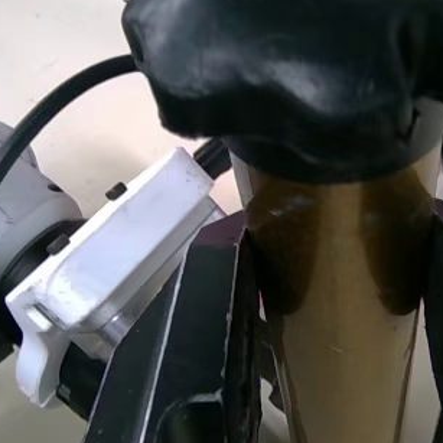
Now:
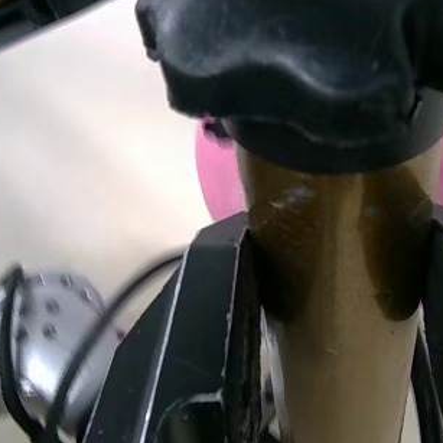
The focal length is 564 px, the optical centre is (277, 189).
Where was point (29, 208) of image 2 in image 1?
out of view
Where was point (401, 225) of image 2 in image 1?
on the gripper
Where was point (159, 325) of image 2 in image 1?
on the gripper
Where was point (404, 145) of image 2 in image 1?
on the gripper
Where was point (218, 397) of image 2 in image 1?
on the gripper
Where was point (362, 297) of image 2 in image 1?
on the gripper
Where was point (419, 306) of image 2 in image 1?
on the gripper
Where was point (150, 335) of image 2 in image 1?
on the gripper
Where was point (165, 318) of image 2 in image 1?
on the gripper
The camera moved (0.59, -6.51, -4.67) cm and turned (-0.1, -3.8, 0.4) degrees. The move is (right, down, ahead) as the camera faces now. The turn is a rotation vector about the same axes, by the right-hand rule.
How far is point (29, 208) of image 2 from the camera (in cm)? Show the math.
Same point in image 1: out of view, so can't triangulate
Estimated depth ≈ 45.1 cm
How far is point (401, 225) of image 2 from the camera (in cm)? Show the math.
Same point in image 1: it moves with the camera, so can't triangulate
Estimated depth ≈ 7.7 cm
